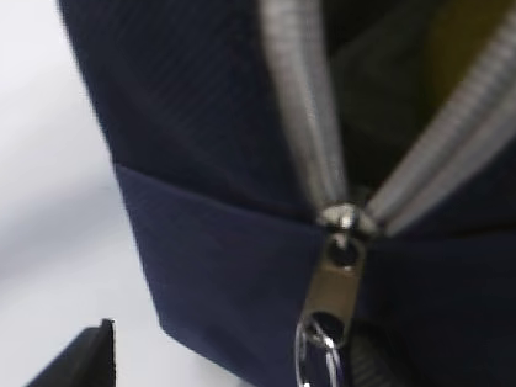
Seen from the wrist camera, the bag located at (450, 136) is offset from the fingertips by 3 cm right.
